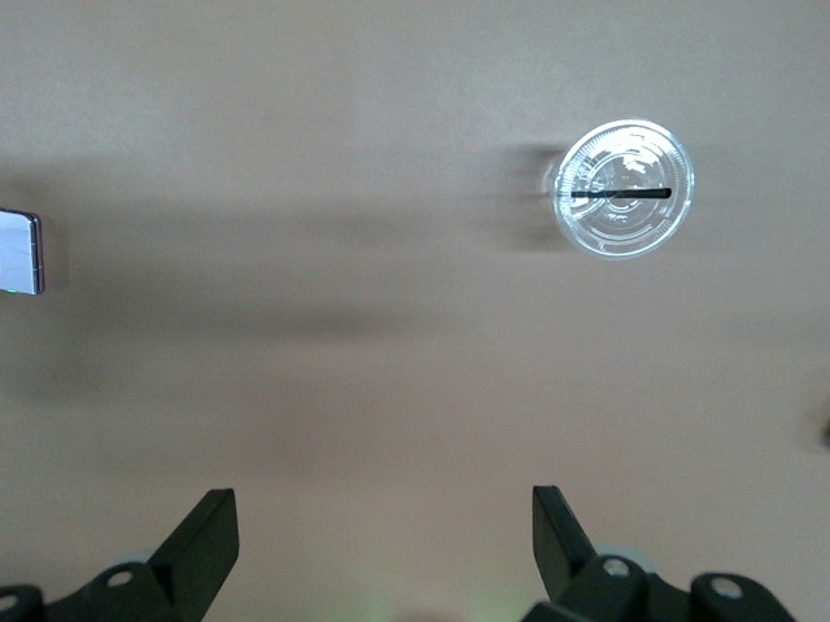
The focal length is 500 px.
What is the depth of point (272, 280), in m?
0.529
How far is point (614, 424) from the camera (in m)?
0.558
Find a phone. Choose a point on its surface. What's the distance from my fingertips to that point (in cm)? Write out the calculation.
Where the fingertips would meet: at (385, 495), depth ≈ 16.4 cm
Phone: at (20, 254), depth ≈ 52.0 cm
Ahead = object depth − fingertip depth = 52.0 − 16.4 = 35.6 cm
Right of the fingertips ≈ -40.5 cm
Down from the fingertips ≈ -12.1 cm
Total distance = √(ahead² + right² + down²) = √(35.6² + (-40.5)² + (-12.1)²) = 55.3 cm
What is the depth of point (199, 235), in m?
0.519
